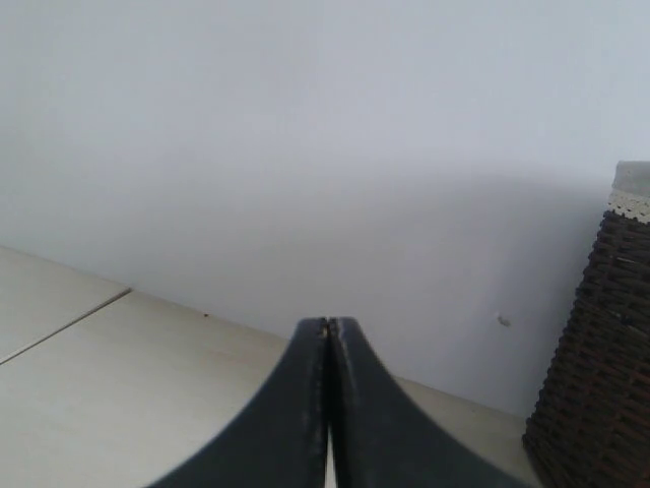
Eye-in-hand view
The wicker basket @ 599,356 — depth? Use inches. Leave out the unit.
Answer:
19.9
How far off is the point at 43,472 from the table @ 123,386? Use inches. Leave out the unit.
Answer:
5.2
Where along the depth axis is the table @ 123,386, counting from the camera? Use inches. Leave out the unit.
Answer:
20.6
I want to know how far the pale wall @ 306,153 is from the camera. Use inches. Leave out the unit.
Answer:
25.7
